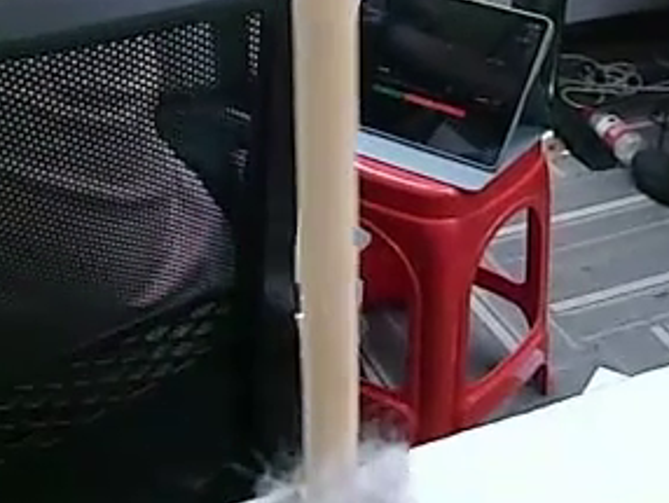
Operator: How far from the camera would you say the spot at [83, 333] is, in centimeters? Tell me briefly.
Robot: Approximately 63.0 cm.
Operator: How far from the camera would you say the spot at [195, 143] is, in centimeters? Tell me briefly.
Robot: Approximately 58.5 cm.
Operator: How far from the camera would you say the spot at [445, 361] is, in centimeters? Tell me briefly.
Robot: Approximately 121.3 cm.
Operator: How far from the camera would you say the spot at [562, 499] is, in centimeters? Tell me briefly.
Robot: Approximately 48.2 cm.
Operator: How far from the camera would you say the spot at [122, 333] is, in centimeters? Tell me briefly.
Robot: Approximately 64.1 cm.
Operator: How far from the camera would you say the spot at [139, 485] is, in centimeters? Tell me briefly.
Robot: Approximately 69.1 cm.
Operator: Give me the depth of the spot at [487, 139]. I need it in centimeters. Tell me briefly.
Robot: Maybe 125.8 cm.
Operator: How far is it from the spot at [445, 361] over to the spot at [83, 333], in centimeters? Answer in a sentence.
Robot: It's about 65.0 cm.
